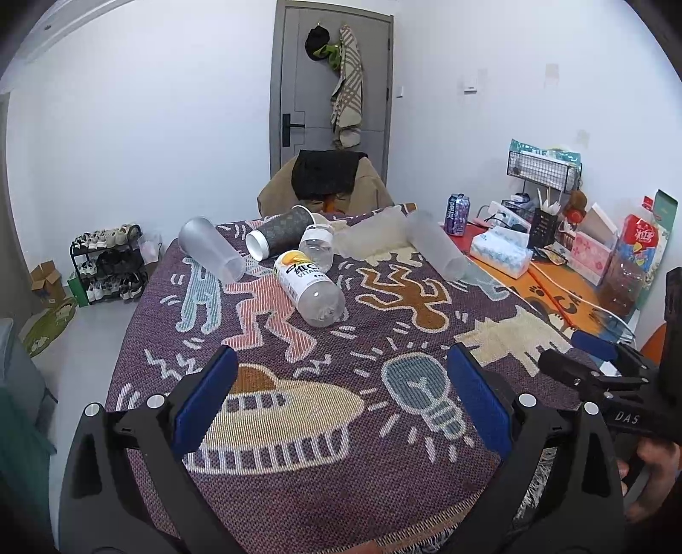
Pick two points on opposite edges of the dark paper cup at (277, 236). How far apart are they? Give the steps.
Real size ≈ 15.1 cm
Edges: (250, 252), (312, 217)
Apparent size = √((312 - 250)² + (252 - 217)²) = 71 px
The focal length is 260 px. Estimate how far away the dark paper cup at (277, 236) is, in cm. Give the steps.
Distance from the camera = focal length × real size / apparent size = 260 × 15.1 / 71 = 55.3 cm
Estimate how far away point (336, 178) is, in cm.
107.9
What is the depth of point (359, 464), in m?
0.19
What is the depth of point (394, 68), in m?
1.52
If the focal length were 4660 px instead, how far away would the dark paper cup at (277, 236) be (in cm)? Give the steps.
Distance from the camera = focal length × real size / apparent size = 4660 × 15.1 / 71 = 991.1 cm
